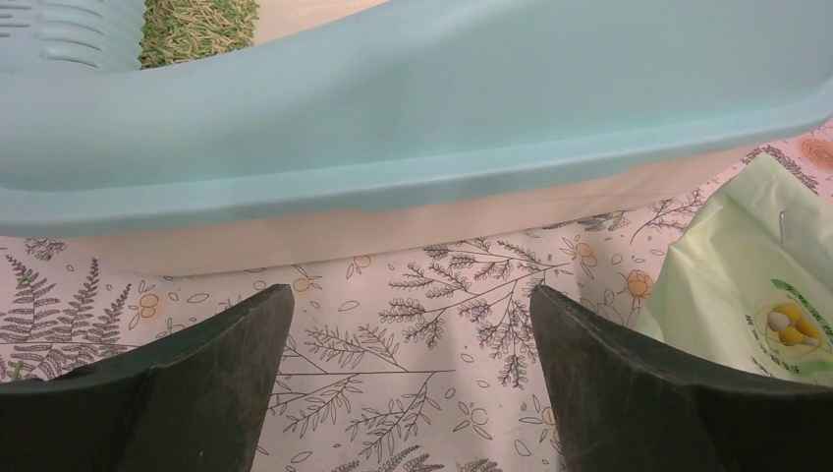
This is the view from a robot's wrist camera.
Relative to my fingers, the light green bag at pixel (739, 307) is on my right.
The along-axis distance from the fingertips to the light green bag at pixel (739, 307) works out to 15 mm.
